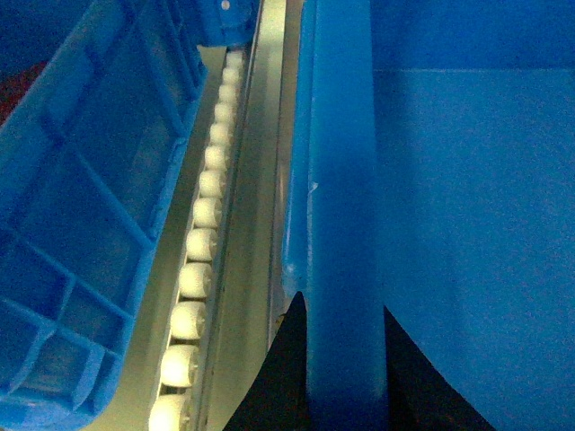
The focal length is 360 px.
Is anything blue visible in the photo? Yes, there is.
Compute the norm of the vector from the roller track at 203,242 to the blue box at 81,206. (in cm) 12.3 cm
Looking at this photo, is the spot at 179,117 farther from the camera than the blue box at 81,206? Reply YES or NO. YES
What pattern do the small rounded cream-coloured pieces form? A single straight row
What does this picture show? A close-up view of blue plastic bins on either side of a strip of cream-coloured rollers, with black gripper tips at the bottom edge.
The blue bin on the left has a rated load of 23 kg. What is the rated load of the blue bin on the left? 23 kg
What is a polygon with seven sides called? A polygon with seven sides is called a heptagon.
distance camera the roller track at 203,242
(in cm) 33.8 cm
